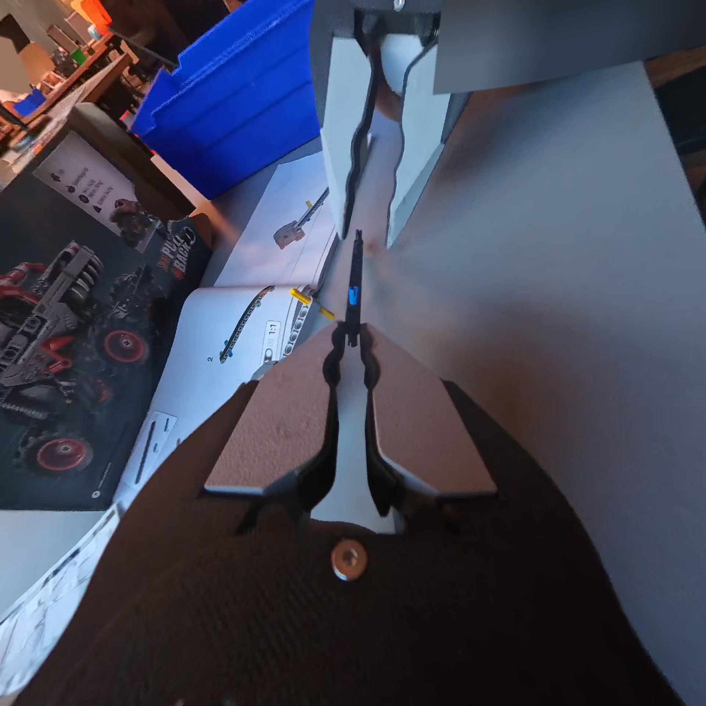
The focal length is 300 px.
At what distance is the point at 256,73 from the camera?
0.299 m

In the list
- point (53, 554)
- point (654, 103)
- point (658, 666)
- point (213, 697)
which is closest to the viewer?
point (213, 697)

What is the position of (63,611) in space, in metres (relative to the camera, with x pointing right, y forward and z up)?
(-0.191, 0.195, -0.170)

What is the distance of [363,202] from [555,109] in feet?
0.518

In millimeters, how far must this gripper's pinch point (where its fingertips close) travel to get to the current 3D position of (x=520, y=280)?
107

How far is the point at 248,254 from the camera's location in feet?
0.981

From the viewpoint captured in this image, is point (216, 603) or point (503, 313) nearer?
point (216, 603)

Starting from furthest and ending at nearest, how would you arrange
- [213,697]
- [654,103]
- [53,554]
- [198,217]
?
[198,217]
[53,554]
[654,103]
[213,697]

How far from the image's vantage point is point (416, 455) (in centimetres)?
7.2

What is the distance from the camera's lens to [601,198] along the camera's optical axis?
17.9cm

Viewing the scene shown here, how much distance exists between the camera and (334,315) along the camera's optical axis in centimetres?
22.1

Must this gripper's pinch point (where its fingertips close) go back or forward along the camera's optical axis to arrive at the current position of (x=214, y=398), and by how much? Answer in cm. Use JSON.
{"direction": "forward", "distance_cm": 7.6}

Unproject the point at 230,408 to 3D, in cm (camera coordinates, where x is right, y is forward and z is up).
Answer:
(-3.5, 8.5, -1.6)

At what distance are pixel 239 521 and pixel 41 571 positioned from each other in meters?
0.292

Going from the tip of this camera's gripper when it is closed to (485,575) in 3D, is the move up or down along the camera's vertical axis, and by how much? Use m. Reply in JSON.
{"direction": "down", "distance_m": 0.051}

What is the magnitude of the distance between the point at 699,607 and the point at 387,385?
129 mm

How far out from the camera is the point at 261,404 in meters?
0.086

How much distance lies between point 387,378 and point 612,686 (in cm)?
7.1

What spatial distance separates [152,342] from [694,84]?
0.524 metres

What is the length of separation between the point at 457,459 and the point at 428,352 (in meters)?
0.113

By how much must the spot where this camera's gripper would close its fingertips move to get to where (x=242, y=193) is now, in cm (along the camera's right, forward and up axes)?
(-13.9, 22.3, 18.7)

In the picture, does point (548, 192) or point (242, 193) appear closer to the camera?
point (548, 192)

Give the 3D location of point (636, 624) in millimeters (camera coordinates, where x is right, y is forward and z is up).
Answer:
(98, 103, -94)

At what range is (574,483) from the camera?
0.126 meters

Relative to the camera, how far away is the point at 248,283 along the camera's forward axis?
0.904 feet

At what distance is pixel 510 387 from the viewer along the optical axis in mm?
152
